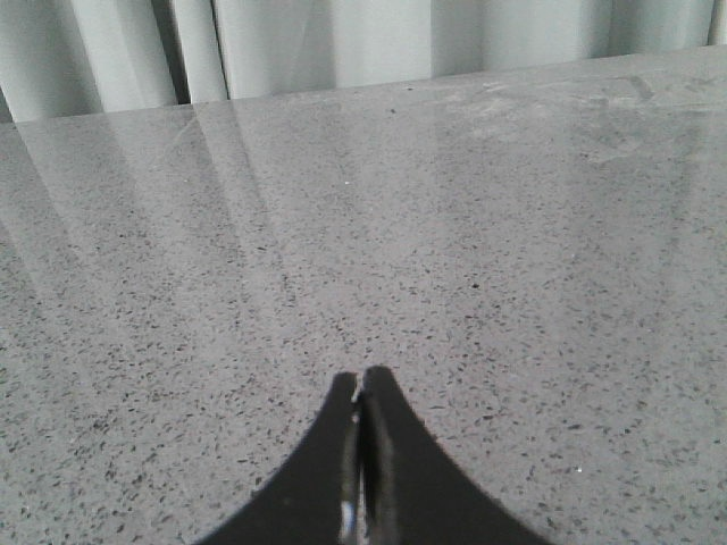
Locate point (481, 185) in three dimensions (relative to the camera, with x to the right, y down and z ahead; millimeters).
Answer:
(78, -48, 361)

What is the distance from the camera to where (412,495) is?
0.070 m

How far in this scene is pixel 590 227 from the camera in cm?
30.0

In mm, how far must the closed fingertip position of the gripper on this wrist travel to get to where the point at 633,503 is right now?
96

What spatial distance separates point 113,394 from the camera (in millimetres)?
227

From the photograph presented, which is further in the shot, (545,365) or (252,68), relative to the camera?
(252,68)

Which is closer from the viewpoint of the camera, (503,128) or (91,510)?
(91,510)

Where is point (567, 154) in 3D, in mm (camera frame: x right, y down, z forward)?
(143, -72, 387)

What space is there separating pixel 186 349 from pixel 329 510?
19.5 cm

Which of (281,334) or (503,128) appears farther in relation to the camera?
(503,128)

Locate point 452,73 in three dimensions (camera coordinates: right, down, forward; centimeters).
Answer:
(10.3, -20.7, 62.5)

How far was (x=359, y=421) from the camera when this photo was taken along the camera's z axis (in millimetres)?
90

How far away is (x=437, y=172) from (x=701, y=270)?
180mm

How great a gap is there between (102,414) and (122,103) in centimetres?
51.5

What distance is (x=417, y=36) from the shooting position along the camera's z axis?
1.974ft

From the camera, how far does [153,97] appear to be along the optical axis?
2.070 ft

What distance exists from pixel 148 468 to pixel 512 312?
0.156 m

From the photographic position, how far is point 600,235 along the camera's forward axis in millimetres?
292

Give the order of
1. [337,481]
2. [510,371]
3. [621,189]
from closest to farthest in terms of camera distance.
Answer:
[337,481] → [510,371] → [621,189]

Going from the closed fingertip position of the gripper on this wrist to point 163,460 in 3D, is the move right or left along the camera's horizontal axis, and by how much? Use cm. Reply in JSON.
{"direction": "left", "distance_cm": 7.1}

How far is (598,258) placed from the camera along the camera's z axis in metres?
0.273

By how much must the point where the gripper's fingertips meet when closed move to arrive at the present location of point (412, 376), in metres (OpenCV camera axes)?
(0.018, 0.013, 0.100)

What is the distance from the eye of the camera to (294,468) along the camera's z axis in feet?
0.253

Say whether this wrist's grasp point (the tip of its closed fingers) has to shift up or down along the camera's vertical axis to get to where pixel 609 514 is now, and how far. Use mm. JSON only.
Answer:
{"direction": "down", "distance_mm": 41}

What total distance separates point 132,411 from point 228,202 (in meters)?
0.193

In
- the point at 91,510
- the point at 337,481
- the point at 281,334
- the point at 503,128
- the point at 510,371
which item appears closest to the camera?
the point at 337,481

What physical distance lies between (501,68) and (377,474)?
613 millimetres
